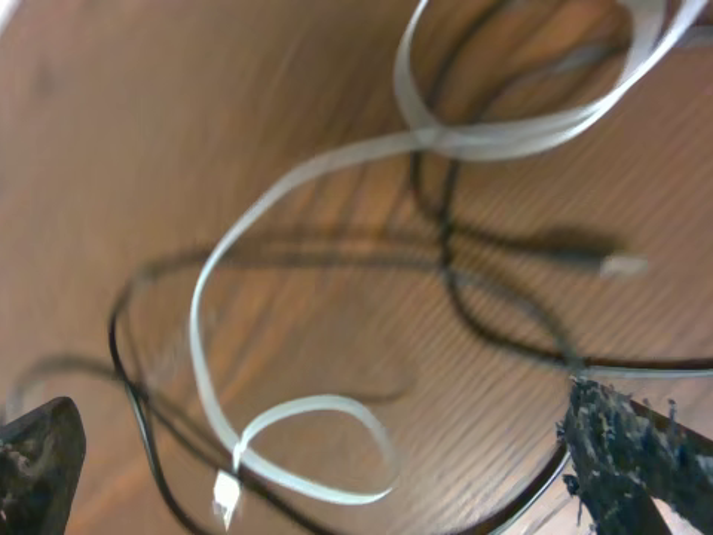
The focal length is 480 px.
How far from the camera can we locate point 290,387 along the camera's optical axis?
26.5 cm

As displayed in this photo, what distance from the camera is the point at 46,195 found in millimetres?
328

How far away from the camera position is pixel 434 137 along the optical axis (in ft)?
0.803

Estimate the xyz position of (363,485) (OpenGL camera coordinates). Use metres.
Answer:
(0.003, -0.112, -0.250)

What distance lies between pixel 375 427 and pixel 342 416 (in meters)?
0.018

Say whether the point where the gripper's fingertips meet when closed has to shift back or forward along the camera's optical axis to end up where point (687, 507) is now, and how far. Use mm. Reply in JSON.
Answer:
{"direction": "back", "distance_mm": 25}

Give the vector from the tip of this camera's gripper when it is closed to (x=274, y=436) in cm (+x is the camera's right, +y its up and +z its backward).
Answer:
(-3.7, -6.0, -17.2)

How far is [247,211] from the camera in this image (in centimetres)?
27.7

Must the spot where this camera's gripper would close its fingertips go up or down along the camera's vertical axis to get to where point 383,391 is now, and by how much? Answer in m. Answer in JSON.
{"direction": "down", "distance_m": 0.029}

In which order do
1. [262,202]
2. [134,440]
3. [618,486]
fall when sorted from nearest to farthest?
[618,486]
[262,202]
[134,440]

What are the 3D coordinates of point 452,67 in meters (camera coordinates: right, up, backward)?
(0.047, 0.099, -0.243)

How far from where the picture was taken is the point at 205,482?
27.9cm

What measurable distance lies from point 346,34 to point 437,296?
149 mm

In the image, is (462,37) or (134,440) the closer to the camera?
(462,37)

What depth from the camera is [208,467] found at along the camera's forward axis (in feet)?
0.917

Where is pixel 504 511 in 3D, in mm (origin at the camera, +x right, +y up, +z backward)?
(67, -113, -228)

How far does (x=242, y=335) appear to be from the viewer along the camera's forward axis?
275mm

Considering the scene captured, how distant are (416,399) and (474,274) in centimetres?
6.8

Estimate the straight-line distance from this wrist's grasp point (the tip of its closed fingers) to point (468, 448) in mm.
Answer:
161

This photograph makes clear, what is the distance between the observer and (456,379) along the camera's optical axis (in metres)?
0.238

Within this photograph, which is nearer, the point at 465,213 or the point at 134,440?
the point at 465,213

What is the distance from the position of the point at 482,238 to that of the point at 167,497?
241 mm

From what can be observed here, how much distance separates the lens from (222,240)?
28.2cm

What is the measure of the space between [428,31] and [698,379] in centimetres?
19.8

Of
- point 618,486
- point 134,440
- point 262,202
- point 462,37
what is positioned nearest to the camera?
point 618,486

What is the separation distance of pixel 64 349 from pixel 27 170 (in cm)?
13.8

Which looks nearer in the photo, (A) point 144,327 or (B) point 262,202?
(B) point 262,202
